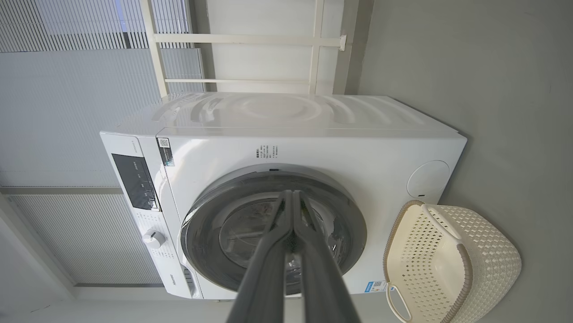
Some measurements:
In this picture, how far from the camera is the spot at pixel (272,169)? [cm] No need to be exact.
46 centimetres

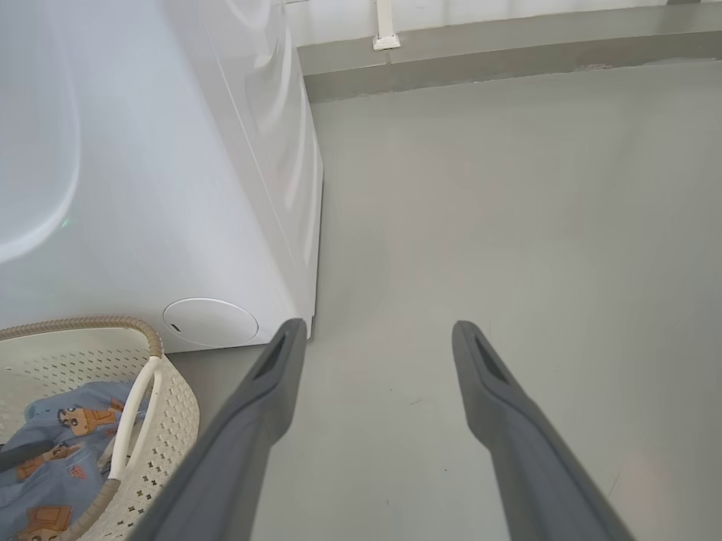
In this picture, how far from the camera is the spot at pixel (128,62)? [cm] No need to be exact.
22 centimetres

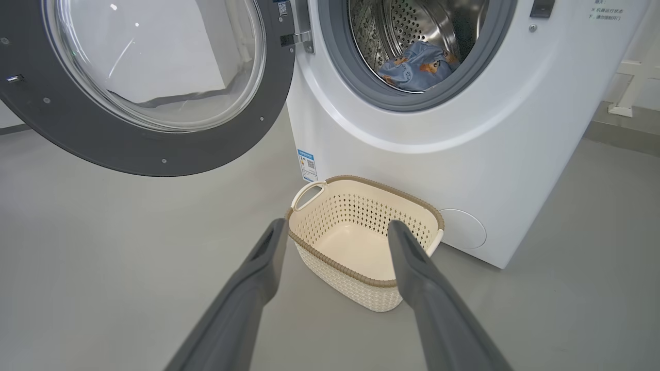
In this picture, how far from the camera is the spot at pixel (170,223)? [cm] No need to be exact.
71 centimetres

